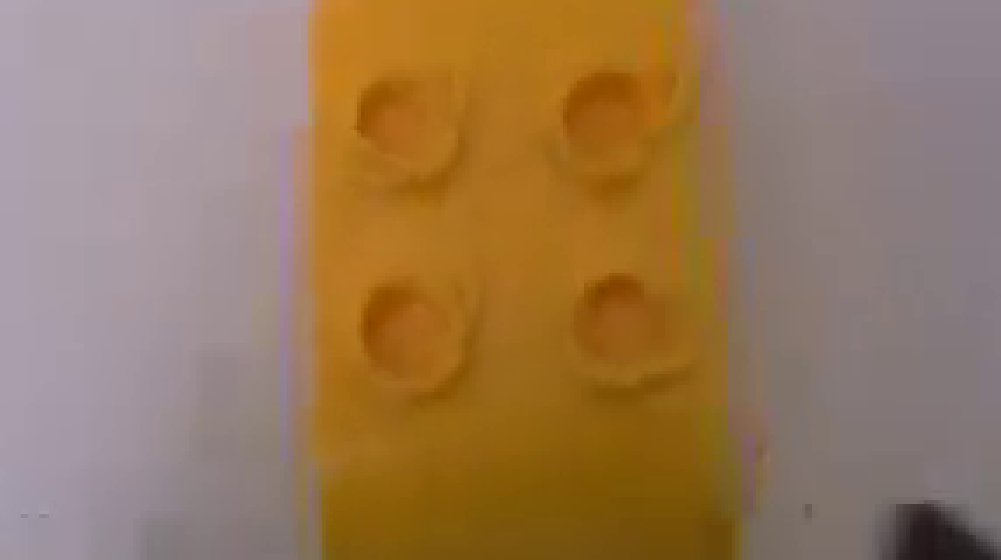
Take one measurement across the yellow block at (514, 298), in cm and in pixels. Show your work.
True size ~ 3.1 cm
Endpoints: (317, 301), (723, 295)
Apparent size = sqrt((723 - 317)**2 + (301 - 295)**2) = 406 px
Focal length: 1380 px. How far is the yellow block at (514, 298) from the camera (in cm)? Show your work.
Depth = focal length * true size / apparent size = 1380 * 3.1 / 406 = 10.5 cm
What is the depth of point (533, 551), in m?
0.104
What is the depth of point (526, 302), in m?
0.106
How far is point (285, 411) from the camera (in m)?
0.125
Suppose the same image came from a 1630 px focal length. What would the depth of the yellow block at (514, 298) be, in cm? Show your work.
Depth = focal length * true size / apparent size = 1630 * 3.1 / 406 = 12.4 cm
